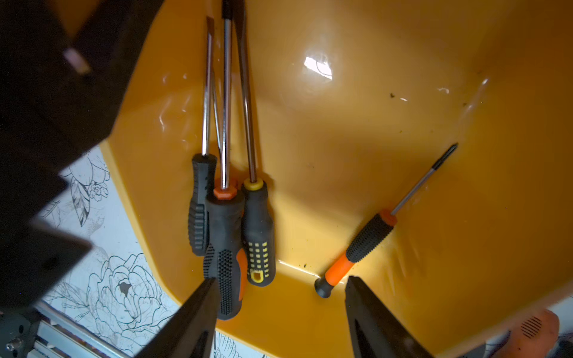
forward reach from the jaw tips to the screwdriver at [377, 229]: 4.2 cm
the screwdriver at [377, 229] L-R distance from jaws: 6.2 cm to the right
